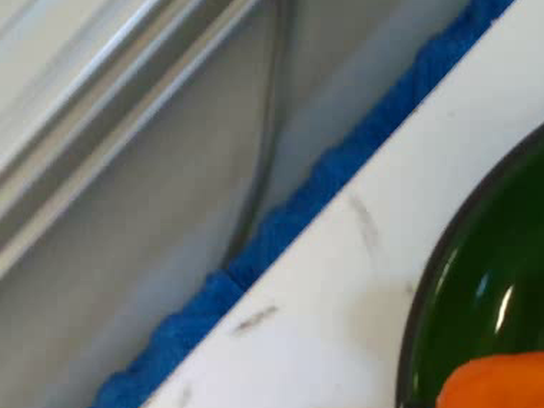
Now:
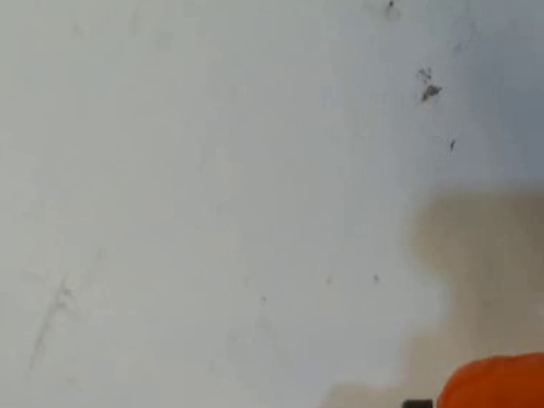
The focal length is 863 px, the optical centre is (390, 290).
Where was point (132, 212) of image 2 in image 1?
out of view
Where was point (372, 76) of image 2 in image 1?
out of view
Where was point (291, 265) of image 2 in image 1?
out of view
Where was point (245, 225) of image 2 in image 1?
out of view
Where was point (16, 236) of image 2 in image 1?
out of view
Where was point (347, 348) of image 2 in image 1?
out of view
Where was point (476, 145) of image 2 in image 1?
out of view
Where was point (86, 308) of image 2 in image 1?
out of view
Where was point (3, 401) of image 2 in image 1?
out of view
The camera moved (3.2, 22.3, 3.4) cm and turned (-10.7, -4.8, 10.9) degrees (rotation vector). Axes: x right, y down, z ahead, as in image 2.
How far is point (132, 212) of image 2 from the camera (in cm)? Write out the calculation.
In image 1: out of view, so can't triangulate
Estimated depth ≈ 30.4 cm
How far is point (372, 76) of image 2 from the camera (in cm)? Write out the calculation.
In image 1: out of view, so can't triangulate
Estimated depth ≈ 27.3 cm
